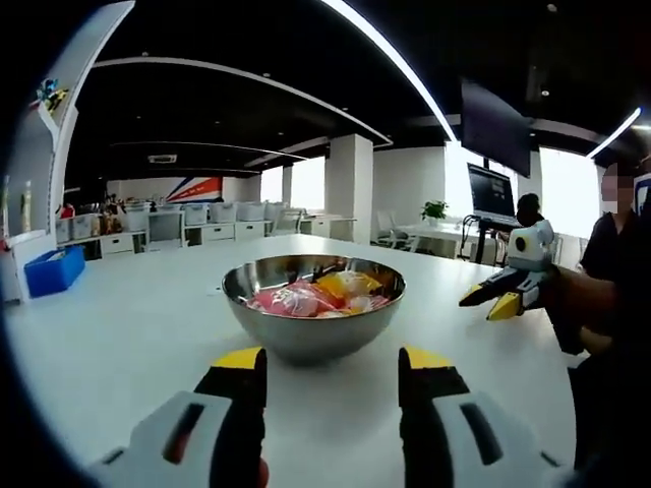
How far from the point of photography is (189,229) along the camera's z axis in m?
1.90

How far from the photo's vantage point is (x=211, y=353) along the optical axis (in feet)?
0.66

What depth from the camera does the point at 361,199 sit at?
4.49 m

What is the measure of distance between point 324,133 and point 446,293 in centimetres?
487.2

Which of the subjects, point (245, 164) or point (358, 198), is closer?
point (358, 198)

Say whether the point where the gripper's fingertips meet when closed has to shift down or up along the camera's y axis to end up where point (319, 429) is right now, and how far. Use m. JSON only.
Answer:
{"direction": "down", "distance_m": 0.093}

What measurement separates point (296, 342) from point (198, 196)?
7588 mm

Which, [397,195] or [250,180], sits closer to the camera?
[397,195]

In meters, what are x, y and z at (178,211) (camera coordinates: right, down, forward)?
(-1.522, -0.354, 1.704)

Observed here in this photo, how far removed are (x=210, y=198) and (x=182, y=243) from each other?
534.2cm

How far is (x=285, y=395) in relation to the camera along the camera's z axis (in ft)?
0.52

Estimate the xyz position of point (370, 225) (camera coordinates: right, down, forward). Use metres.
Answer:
(0.880, -0.521, 4.885)

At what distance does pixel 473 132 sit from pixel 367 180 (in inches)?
160.27

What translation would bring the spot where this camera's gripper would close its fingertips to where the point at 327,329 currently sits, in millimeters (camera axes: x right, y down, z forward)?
(-1, 9, 23)

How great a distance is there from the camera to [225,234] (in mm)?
2171

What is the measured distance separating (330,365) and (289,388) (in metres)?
0.06

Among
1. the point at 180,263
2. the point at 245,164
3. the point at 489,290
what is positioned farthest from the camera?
the point at 245,164

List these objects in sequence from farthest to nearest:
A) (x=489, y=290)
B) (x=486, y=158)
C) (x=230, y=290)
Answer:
(x=486, y=158) → (x=489, y=290) → (x=230, y=290)

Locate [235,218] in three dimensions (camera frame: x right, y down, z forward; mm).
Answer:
(-1121, -343, 2288)

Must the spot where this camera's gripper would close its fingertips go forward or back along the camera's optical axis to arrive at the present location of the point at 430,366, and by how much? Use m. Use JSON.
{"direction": "back", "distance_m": 0.049}

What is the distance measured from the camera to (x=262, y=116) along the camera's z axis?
3.37 meters

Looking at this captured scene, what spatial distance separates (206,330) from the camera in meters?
0.25

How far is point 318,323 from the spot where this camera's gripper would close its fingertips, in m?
0.02

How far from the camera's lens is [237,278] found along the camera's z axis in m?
0.24

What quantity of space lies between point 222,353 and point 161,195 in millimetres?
7994

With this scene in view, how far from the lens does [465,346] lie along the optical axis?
0.22m

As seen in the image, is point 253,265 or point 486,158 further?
point 486,158
